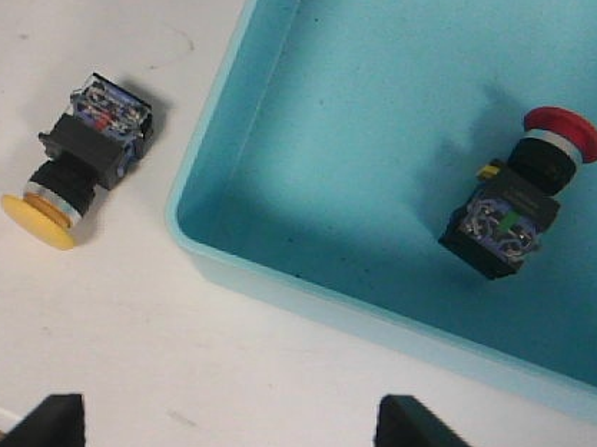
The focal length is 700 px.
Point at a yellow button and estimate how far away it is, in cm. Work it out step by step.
Location: (35, 221)
Opposite edges: (2, 199), (71, 247)
Apparent span = √((71 - 2)² + (247 - 199)²) = 84 px
Physical span ≈ 3.7 cm
Depth = focal length × physical span / apparent span = 700 × 3.7 / 84 = 30.8 cm
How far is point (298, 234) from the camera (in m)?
0.343
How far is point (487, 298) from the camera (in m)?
0.339
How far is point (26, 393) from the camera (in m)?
0.327
